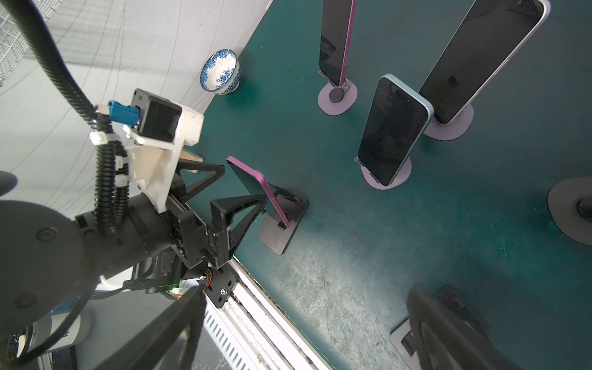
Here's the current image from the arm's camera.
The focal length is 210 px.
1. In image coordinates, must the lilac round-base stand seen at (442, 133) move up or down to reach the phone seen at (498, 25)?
up
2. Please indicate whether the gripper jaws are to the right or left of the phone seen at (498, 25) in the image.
left
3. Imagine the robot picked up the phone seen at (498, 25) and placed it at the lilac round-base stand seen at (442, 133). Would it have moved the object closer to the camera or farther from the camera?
farther
